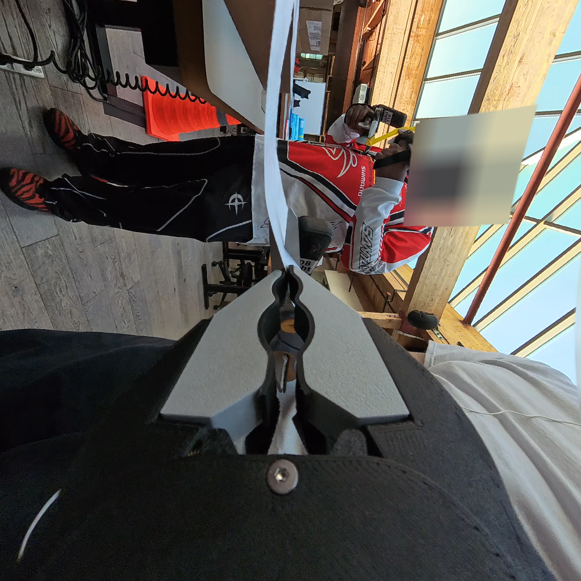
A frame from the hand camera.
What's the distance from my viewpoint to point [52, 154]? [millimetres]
Around 977 mm
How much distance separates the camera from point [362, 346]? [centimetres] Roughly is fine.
Around 8 cm
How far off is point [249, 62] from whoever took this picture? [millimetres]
Around 609 mm
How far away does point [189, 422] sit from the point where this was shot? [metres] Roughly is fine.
Around 0.06 m
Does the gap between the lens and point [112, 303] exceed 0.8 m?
Yes
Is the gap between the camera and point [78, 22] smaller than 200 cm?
Yes
